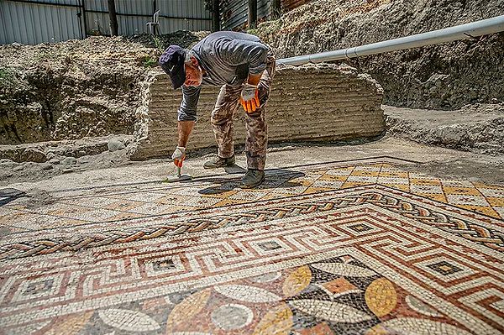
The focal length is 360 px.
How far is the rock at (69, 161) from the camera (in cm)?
376.0
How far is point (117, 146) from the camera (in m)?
4.066
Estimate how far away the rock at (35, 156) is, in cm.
397.1
